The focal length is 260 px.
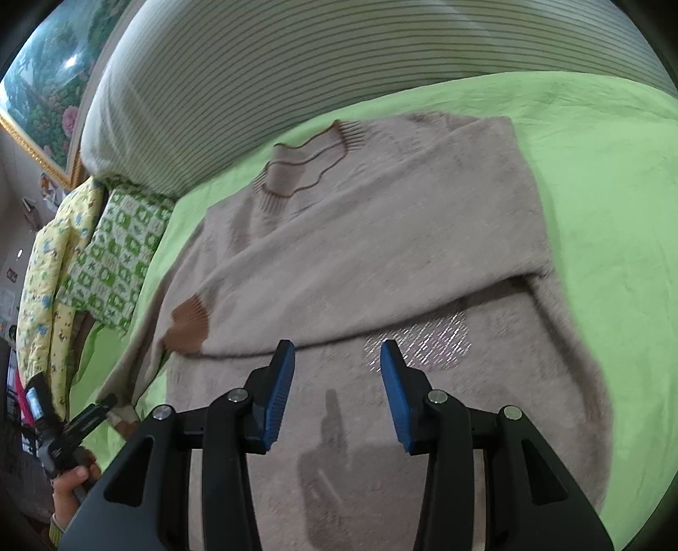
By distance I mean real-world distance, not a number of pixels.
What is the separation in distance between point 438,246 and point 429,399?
0.415ft

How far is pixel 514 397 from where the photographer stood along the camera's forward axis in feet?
0.380

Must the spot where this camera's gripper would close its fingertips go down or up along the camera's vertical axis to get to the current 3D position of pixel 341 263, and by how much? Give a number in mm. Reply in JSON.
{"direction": "up", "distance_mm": 52}

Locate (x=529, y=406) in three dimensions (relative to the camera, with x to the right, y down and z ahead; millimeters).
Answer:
(110, 71, 108)

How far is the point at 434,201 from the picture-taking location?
18.7 centimetres

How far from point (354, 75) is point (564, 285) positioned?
319 millimetres

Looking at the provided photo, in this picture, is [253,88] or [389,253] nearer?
[389,253]

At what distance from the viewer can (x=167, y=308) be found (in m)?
0.340

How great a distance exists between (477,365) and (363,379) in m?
0.077

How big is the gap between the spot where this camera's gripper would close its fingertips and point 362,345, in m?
0.056

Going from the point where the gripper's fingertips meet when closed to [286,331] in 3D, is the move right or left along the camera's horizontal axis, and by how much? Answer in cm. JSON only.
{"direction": "left", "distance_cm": 4.4}

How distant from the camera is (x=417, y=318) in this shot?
0.169 meters

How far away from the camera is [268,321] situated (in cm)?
22.3

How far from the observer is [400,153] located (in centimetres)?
21.7

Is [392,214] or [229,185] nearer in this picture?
[392,214]

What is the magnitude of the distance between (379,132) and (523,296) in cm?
20.3

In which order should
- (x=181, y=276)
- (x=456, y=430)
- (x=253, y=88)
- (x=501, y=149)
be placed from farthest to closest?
1. (x=181, y=276)
2. (x=253, y=88)
3. (x=501, y=149)
4. (x=456, y=430)

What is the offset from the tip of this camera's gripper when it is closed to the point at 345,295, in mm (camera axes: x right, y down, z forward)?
(4, -27, 68)

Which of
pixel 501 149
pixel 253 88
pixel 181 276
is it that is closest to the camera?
pixel 501 149

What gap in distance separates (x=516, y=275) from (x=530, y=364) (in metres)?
0.058

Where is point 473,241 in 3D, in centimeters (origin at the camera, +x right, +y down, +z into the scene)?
(9.3, -2.9, 16.3)

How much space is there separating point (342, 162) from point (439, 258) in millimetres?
145

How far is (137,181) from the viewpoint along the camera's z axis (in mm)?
405

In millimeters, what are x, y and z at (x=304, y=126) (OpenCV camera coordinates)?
(-47, -215, 313)

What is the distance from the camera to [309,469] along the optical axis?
0.157 meters

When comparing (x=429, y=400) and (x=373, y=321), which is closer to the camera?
(x=429, y=400)

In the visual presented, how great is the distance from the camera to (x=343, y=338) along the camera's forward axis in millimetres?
191
